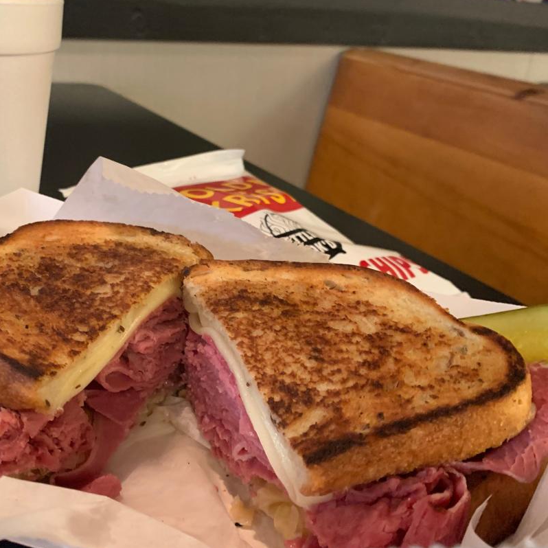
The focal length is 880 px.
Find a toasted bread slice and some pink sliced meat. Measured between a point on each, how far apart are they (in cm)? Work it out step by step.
Toasted bread slice: at (356, 371), depth ≈ 27.8 cm
Pink sliced meat: at (71, 426), depth ≈ 27.6 cm
Offset across the image ≈ 9.1 cm
Depth offset = 27.8 - 27.6 = 0.2 cm
Total distance = sqrt(offset across the image^2 + depth offset^2) = sqrt(9.1^2 + 0.2^2) = 9.1 cm
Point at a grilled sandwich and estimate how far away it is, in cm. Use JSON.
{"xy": [43, 347], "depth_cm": 27.6}
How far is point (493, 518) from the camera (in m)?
0.256
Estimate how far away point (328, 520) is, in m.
0.249
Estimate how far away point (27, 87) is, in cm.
32.1
